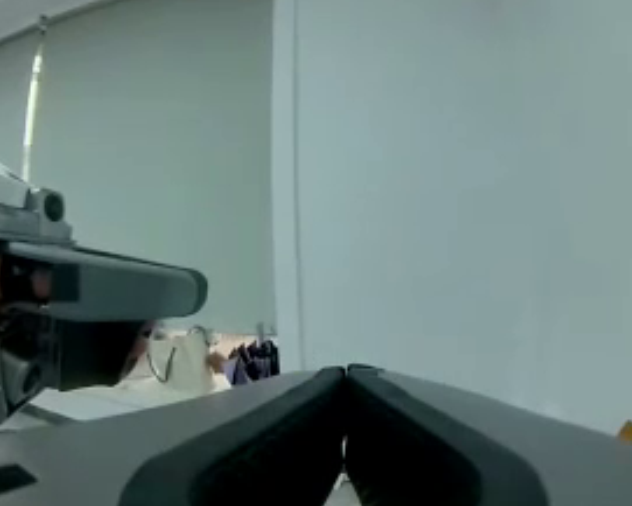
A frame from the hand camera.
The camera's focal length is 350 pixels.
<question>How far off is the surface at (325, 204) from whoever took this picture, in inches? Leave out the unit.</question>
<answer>58.1</answer>
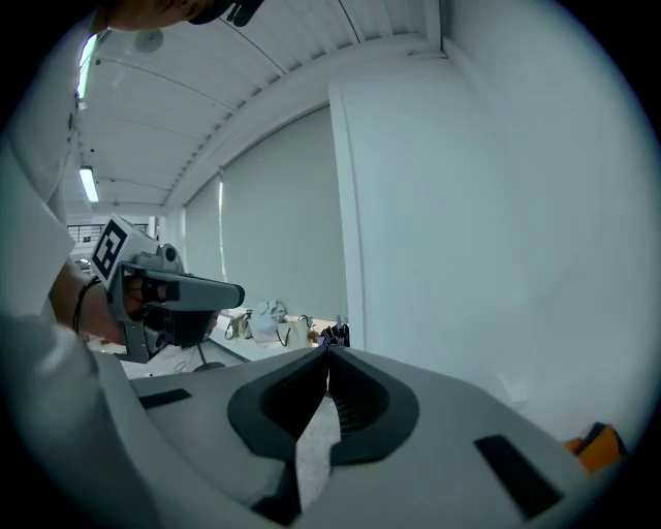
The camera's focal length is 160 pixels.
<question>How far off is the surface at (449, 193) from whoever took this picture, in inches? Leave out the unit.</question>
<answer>27.8</answer>
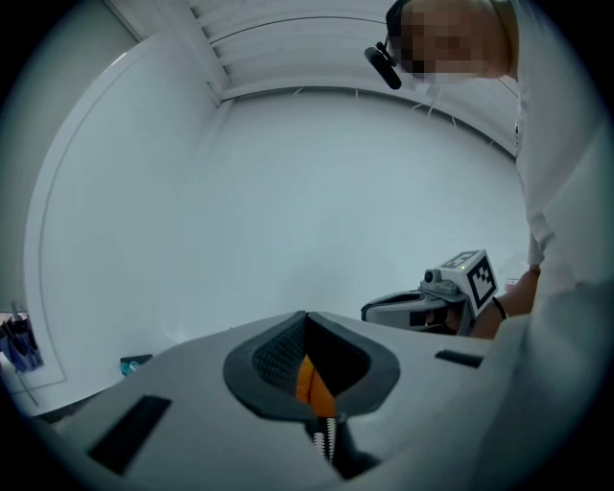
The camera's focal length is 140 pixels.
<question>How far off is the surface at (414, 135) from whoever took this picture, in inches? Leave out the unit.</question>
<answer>39.7</answer>
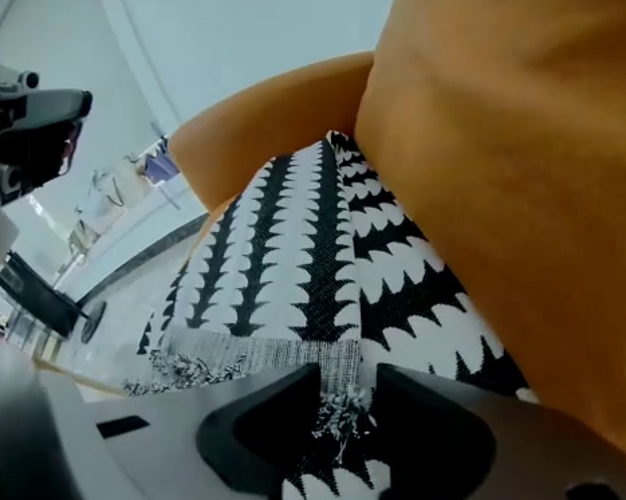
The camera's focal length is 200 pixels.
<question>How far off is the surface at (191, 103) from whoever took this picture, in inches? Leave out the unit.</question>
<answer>34.7</answer>
